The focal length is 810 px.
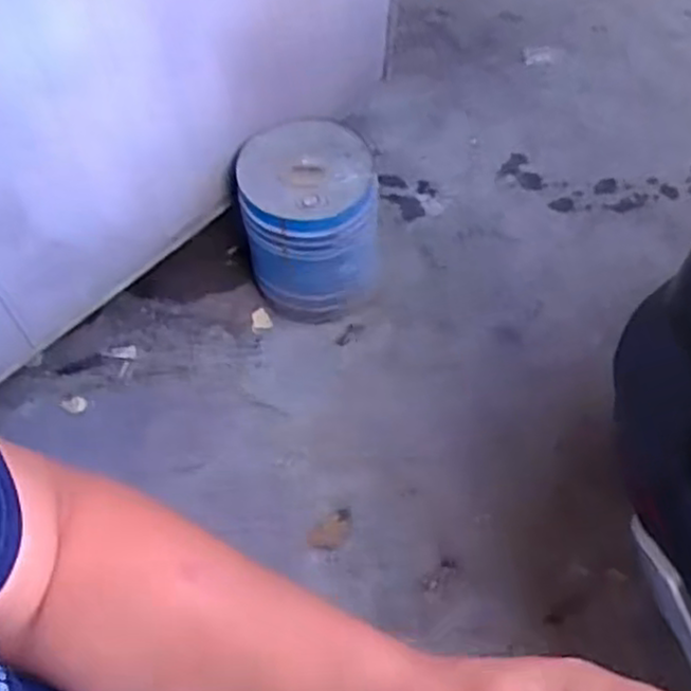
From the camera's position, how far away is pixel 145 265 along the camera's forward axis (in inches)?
60.39

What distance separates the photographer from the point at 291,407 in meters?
1.656

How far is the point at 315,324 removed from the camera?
5.697 ft

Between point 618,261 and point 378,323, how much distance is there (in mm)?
534

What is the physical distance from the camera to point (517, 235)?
1.791 metres

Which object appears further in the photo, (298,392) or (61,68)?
(298,392)

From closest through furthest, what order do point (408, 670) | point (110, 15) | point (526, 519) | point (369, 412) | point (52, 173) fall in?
point (408, 670) < point (110, 15) < point (52, 173) < point (526, 519) < point (369, 412)

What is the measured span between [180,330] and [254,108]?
49.9cm

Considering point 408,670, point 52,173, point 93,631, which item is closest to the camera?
point 408,670

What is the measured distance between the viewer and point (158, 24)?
117.3cm

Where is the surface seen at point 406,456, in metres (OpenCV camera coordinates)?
(0.119, 0.213, 1.572)

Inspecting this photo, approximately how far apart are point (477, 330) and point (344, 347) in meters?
0.283

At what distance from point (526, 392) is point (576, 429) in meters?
0.131

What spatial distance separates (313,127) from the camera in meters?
1.492

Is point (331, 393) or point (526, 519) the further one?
point (331, 393)

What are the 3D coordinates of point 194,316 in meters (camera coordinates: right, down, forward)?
(-0.319, -0.061, 1.723)

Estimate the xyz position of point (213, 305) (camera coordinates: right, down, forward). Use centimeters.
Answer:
(-28.0, -8.6, 172.8)

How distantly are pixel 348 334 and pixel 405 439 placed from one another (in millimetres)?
268

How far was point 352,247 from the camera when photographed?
150.3cm

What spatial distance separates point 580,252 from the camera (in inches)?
69.36

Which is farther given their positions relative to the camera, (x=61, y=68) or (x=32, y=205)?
(x=32, y=205)

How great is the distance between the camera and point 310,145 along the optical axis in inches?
58.74

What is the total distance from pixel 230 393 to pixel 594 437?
2.358ft
